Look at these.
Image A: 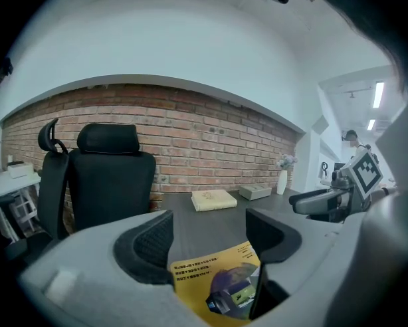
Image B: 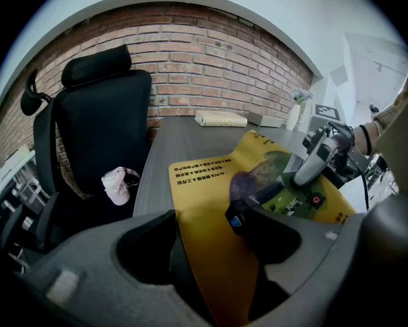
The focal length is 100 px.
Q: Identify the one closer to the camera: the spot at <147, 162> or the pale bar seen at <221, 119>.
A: The spot at <147, 162>
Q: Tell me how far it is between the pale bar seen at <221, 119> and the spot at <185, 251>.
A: 43.8 centimetres
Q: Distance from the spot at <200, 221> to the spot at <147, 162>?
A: 15.3 centimetres
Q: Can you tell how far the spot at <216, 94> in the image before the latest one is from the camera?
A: 56.3 centimetres
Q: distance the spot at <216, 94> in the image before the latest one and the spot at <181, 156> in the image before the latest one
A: 45.6 centimetres
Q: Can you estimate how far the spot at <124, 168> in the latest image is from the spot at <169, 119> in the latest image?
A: 32.4 centimetres
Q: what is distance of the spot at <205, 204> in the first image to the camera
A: 46.8 centimetres
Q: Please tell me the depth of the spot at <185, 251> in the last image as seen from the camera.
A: 7.8 centimetres
